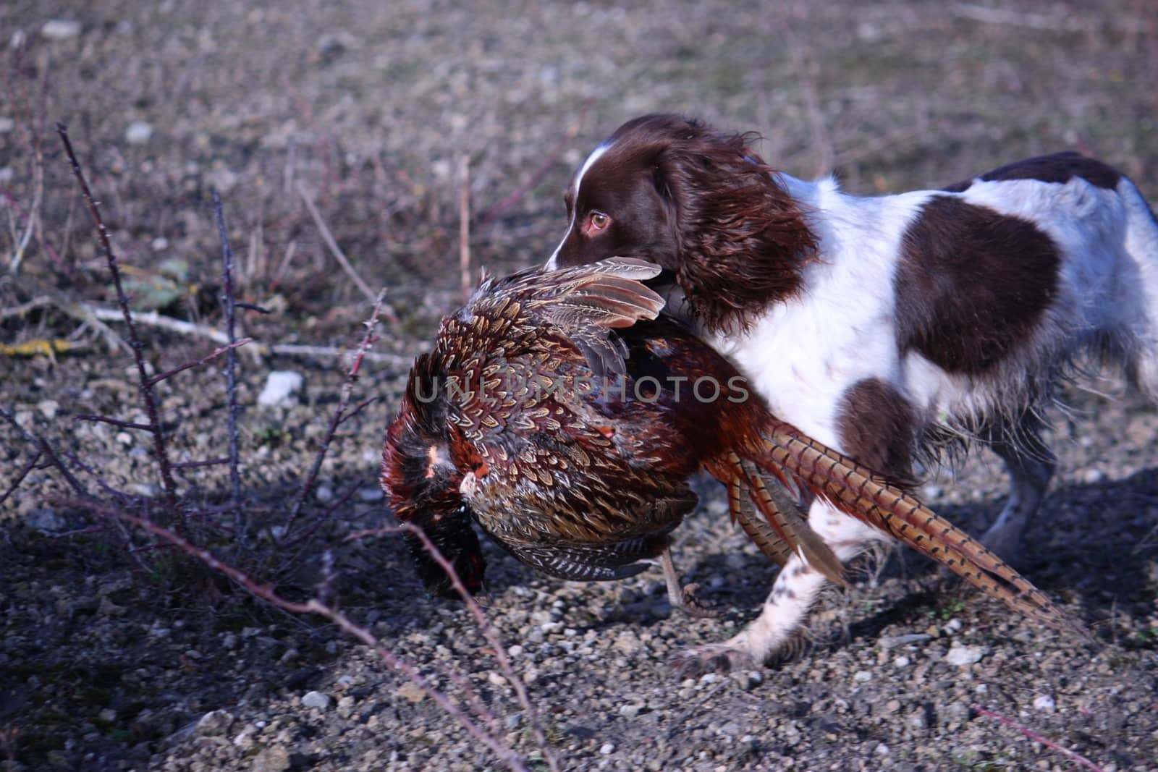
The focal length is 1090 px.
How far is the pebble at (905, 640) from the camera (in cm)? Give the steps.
Opposite edges: (878, 644), (932, 638)
Physical span ≈ 15.6 cm
Span in the image = √((932 − 878)² + (644 − 638)²) = 54 px
Distance from the camera = focal length × physical span / span in the image = 1090 × 15.6 / 54 = 314.9 cm
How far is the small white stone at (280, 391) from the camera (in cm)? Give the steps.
Opposite edges: (261, 390), (301, 390)
Physical span ≈ 14.9 cm
Span in the image = 301 − 261 = 40 px
Distance from the camera = focal length × physical span / span in the image = 1090 × 14.9 / 40 = 406.0 cm
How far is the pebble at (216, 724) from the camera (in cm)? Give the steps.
Opposite edges: (195, 727), (233, 719)
Physical span ≈ 9.3 cm
Span in the image = √((233 − 195)² + (727 − 719)²) = 39 px
Distance from the camera = focal length × physical span / span in the image = 1090 × 9.3 / 39 = 259.9 cm
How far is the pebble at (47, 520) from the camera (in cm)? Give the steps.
Opposite edges: (24, 520), (65, 520)
Physical span ≈ 12.0 cm
Span in the image = 65 − 24 = 41 px
Distance from the camera = focal length × physical span / span in the image = 1090 × 12.0 / 41 = 319.0 cm
